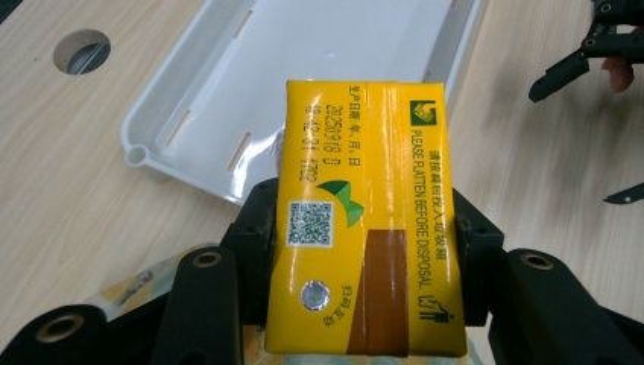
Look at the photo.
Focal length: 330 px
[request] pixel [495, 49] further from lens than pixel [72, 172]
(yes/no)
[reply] Yes.
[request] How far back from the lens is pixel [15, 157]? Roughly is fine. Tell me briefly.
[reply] Depth: 26 centimeters.
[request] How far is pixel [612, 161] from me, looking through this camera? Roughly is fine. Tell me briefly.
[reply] 27 centimeters, roughly.
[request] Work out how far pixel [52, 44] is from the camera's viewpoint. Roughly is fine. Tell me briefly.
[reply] 30 centimeters.
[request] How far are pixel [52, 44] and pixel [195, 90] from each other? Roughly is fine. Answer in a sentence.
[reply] They're about 14 centimeters apart.
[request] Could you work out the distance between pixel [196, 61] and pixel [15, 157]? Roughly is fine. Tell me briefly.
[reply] 16 centimeters or so.
